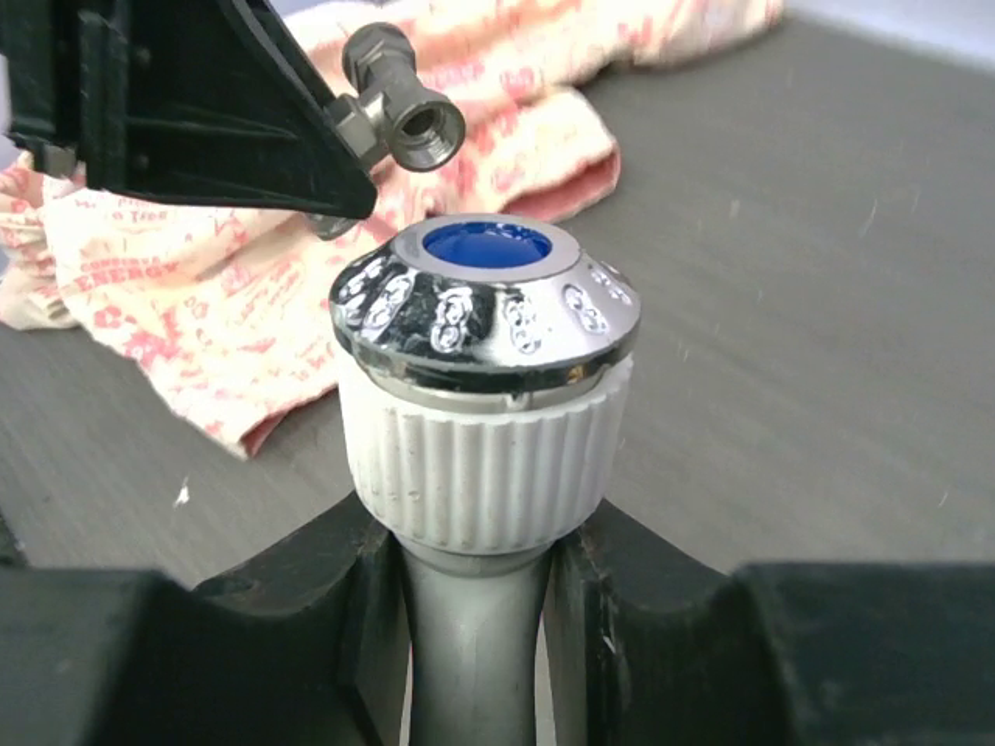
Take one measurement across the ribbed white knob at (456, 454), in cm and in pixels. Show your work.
Actual size ≈ 3.4 cm
Edges: (348, 454), (612, 455)
Size in the image = √((612 − 348)² + (455 − 454)²) = 264 px
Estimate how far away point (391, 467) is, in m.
0.08
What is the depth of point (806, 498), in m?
0.35
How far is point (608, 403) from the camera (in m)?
0.08
